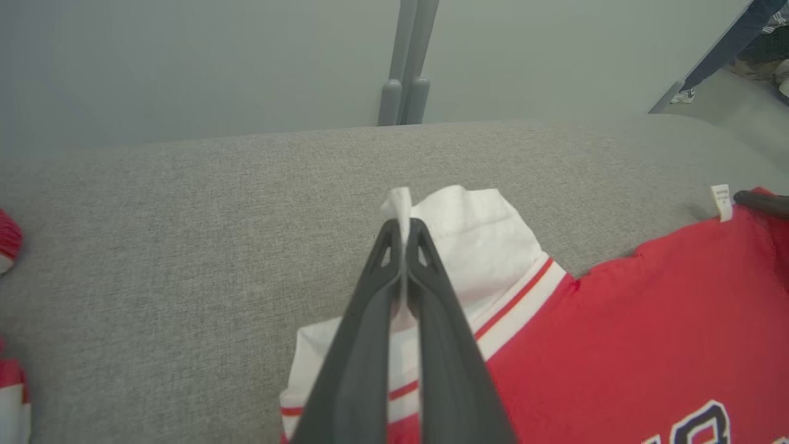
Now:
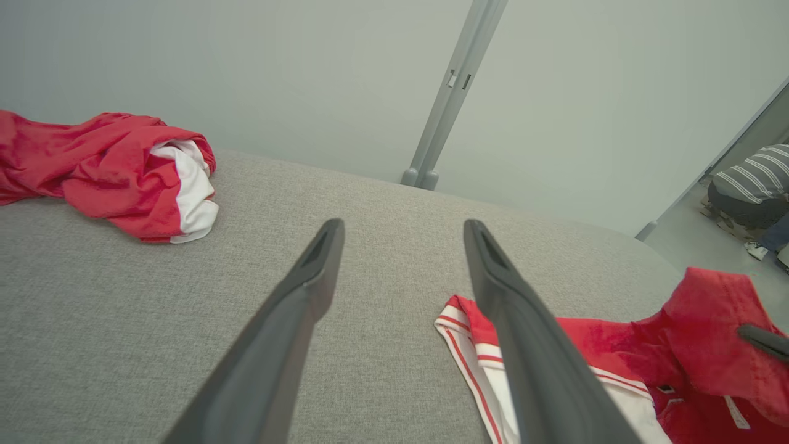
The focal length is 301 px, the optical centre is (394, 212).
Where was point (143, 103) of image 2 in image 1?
out of view
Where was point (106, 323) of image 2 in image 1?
out of view
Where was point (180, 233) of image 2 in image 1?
out of view
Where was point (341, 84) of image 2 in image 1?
out of view
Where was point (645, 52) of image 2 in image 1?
out of view
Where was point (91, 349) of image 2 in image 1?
out of view
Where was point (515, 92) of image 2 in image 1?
out of view
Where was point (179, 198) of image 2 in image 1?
out of view
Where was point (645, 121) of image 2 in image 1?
out of view
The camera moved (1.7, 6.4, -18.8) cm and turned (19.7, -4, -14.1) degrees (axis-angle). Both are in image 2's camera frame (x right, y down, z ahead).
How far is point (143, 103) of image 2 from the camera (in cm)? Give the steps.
In image 1: out of view, so can't triangulate
Estimated depth: about 55.3 cm
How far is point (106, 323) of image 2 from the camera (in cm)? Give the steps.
In image 1: out of view, so can't triangulate
Estimated depth: about 18.3 cm
